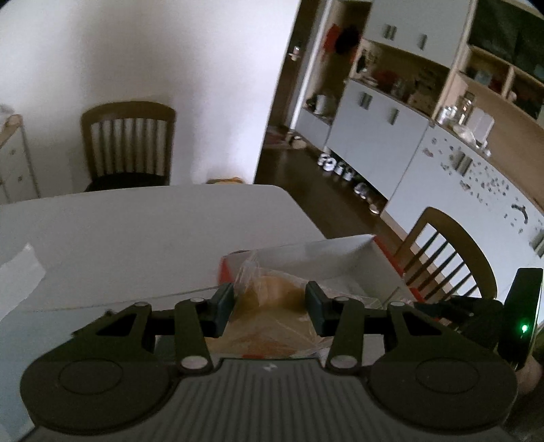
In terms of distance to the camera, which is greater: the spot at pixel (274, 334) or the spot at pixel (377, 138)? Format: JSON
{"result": "spot at pixel (377, 138)"}
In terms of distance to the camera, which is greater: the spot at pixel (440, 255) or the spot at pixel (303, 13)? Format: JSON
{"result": "spot at pixel (303, 13)"}
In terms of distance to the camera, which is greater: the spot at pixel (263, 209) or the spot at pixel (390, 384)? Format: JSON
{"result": "spot at pixel (263, 209)"}
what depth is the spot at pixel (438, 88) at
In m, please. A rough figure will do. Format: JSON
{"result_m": 1.6}
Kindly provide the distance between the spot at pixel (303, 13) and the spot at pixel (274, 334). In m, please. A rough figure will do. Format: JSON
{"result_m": 3.3}
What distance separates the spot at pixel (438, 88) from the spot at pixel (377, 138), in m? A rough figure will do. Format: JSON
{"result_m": 0.8}
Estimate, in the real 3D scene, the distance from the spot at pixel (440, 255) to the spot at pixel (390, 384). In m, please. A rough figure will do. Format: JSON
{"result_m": 2.0}
